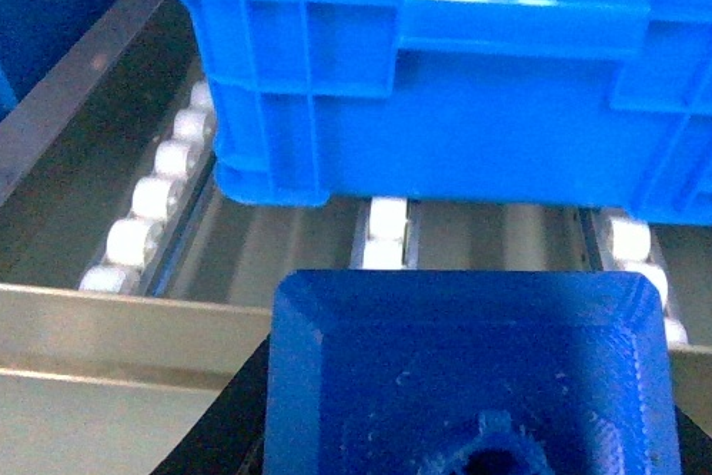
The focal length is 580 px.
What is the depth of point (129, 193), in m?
0.38
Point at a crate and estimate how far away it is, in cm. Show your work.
Position in the image: (433, 397)
Edges: (268, 396), (671, 396)
Span in pixels = 671 − 268 = 403 px
True span ≈ 4.4 cm
Distance from the camera = focal length × true span / span in pixels = 580 × 4.4 / 403 = 6.3 cm
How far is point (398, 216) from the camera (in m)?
0.34
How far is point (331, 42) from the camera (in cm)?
26.2
